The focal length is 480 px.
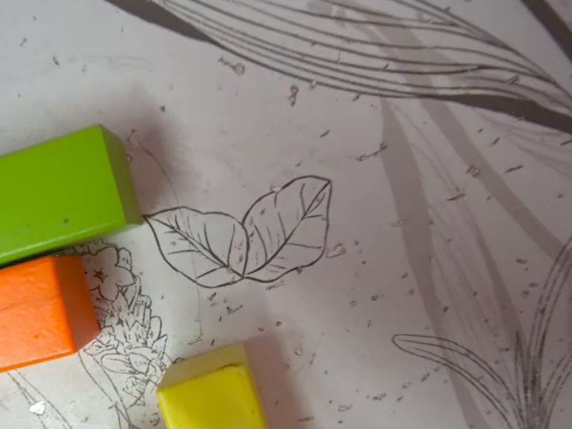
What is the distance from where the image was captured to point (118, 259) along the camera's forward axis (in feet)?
0.552

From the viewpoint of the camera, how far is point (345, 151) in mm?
180

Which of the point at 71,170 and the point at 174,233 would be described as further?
the point at 174,233

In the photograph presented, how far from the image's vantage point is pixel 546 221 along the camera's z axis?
0.187 m

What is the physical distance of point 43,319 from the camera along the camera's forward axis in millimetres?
135

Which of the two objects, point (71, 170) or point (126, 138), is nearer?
point (71, 170)

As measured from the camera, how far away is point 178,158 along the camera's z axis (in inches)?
6.78

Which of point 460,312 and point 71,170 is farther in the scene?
point 460,312

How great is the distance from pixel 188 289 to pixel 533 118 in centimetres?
12.8

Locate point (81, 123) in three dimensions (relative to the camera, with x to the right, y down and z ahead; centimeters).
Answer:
(-7.4, -3.1, 16.8)

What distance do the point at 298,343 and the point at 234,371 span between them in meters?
0.037

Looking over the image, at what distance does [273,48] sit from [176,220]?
2.53 inches

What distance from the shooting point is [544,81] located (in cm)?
18.8

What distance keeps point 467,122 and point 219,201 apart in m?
0.087

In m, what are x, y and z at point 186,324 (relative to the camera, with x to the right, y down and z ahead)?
(-0.037, 0.037, 0.170)

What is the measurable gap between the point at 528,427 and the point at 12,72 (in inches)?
8.61

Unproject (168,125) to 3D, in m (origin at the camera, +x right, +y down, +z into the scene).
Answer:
(-0.043, -0.029, 0.172)

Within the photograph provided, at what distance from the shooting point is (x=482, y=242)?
184 mm

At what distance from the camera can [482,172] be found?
0.606 ft

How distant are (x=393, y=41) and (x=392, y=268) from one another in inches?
2.81

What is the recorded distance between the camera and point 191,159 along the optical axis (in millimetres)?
173
